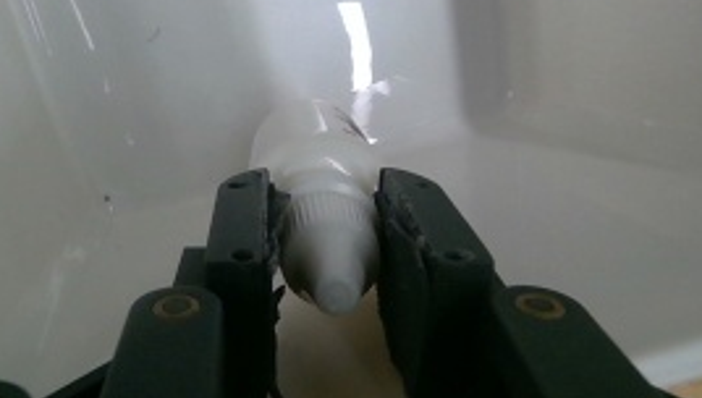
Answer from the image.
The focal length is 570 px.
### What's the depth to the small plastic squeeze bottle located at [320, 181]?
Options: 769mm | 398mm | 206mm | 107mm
107mm

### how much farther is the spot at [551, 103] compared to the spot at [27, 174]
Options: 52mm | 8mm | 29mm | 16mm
29mm

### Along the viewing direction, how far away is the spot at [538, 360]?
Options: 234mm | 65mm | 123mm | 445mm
65mm

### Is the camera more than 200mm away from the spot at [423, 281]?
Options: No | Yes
No

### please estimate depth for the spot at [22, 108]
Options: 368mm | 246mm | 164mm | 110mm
164mm

